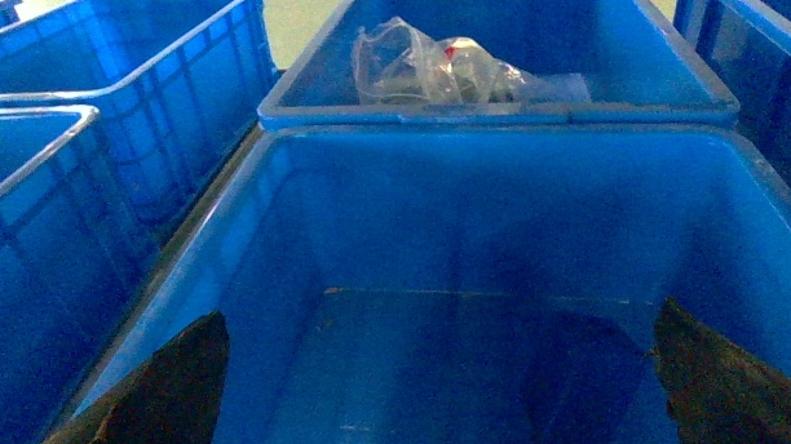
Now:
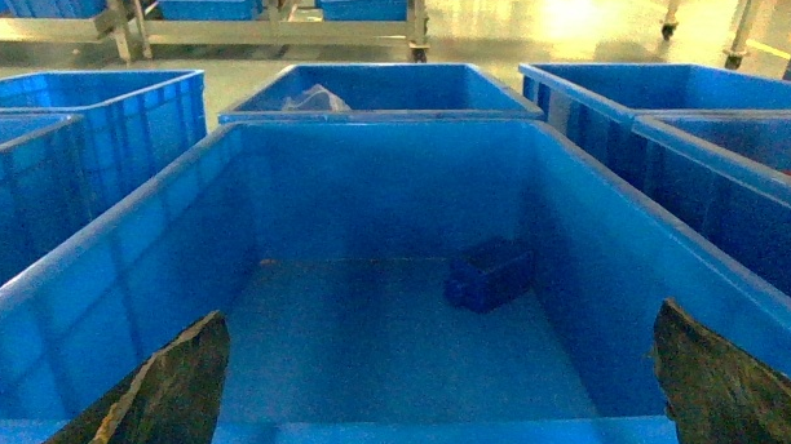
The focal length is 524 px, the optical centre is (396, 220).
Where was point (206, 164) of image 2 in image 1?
[232, 240]
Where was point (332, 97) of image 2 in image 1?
[415, 33]
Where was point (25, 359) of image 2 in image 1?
out of view
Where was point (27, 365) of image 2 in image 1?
out of view
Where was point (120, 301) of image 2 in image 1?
out of view
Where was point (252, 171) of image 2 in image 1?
[307, 193]
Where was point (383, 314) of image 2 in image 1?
[477, 404]
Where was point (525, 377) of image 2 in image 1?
out of view
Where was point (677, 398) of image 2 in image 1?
on the gripper
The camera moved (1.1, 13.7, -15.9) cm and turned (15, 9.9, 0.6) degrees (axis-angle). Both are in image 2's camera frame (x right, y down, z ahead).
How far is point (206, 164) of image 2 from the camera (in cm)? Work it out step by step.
In image 1: (232, 240)
Lens distortion: small
With the camera's turn undone = (232, 240) rotated by (-15, -9.9, -0.6) degrees = (115, 392)
Disparity in y = 392 - 164 = 228 px
Pixels from centre = 392 - 220 = 172 px
Depth = (focal length * move down - pixels from centre * move ahead) / disparity = (524 * 13.7 - 172 * (-15.9)) / 228 = (7178.8 - (-2734.8)) / 228 = 9913.6 / 228 = 43.5 cm
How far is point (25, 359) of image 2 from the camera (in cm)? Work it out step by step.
In image 1: out of view, so can't triangulate
Depth by eye ≈ 21.5 cm
